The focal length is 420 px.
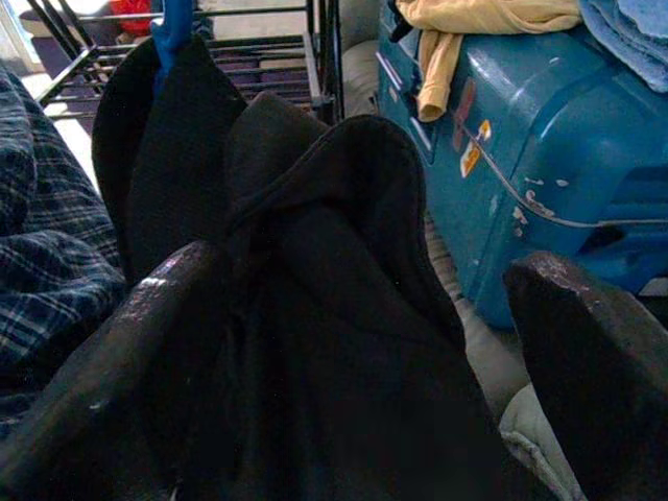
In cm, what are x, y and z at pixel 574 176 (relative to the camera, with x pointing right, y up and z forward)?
(17.6, 5.0, 30.9)

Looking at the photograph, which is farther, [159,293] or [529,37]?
[529,37]

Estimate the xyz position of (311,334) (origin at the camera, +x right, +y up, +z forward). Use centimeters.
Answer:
(-0.7, -2.8, 13.5)

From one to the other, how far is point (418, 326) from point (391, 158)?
55 millimetres

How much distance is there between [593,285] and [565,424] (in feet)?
0.086

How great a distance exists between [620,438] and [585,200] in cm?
29.2

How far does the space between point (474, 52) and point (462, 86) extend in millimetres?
33

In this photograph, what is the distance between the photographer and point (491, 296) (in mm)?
420

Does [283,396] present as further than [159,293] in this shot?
Yes

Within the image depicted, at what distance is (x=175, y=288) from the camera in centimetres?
7.3

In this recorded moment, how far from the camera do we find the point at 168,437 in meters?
0.065

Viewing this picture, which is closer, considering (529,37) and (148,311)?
(148,311)

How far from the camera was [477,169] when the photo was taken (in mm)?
418

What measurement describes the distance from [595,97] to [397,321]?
11.43 inches

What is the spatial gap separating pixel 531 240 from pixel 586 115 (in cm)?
10.1

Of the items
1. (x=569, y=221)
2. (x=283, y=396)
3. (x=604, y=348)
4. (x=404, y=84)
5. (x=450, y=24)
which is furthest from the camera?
(x=404, y=84)

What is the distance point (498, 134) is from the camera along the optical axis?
374 mm

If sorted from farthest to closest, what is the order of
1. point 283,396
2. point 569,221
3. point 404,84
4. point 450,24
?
point 404,84 → point 450,24 → point 569,221 → point 283,396

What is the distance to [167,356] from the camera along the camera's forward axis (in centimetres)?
6.5

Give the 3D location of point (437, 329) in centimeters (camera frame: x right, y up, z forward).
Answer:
(3.4, -2.8, 14.1)

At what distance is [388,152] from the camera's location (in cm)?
12.8

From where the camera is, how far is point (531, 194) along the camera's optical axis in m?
0.333

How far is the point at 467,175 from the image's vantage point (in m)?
0.445
